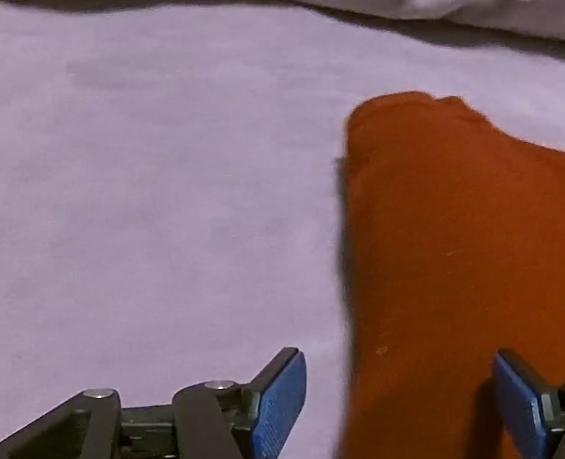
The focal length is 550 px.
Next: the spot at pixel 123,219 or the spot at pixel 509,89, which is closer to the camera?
The spot at pixel 123,219 is closest.
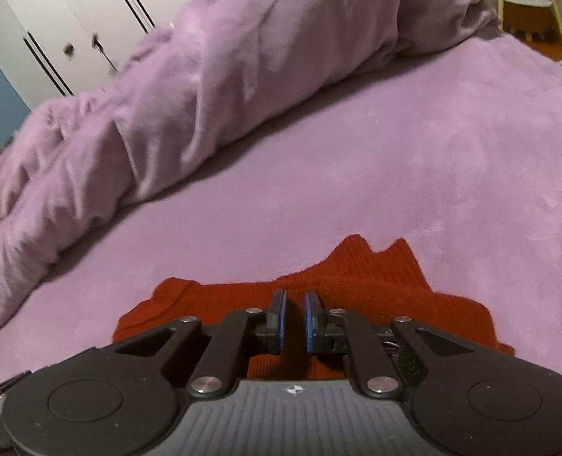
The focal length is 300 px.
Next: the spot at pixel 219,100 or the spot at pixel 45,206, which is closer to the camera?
The spot at pixel 219,100 is closest.
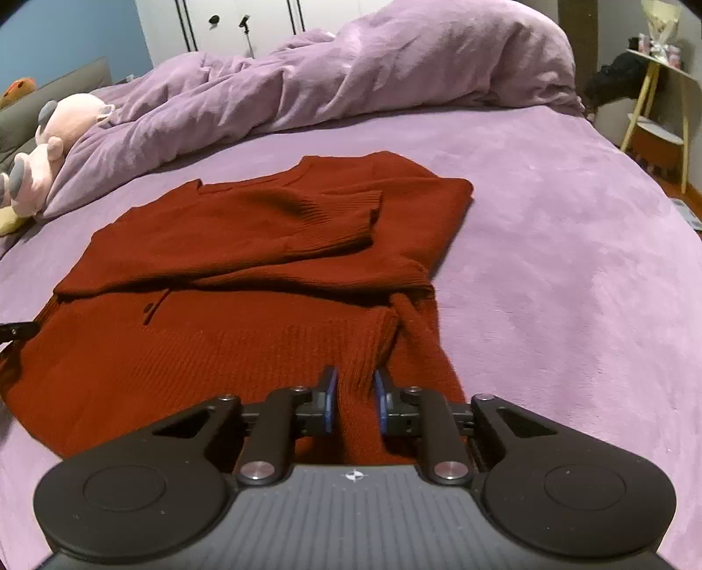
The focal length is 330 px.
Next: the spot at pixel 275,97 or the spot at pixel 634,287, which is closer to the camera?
The spot at pixel 634,287 is closest.
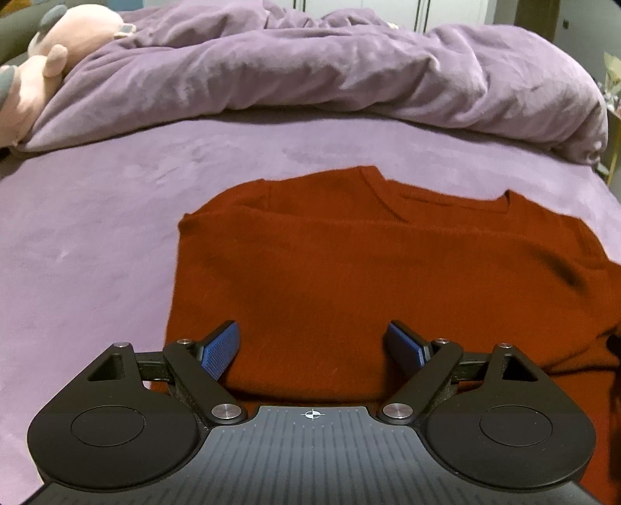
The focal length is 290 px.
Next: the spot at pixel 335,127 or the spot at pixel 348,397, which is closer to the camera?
The spot at pixel 348,397 is closest.
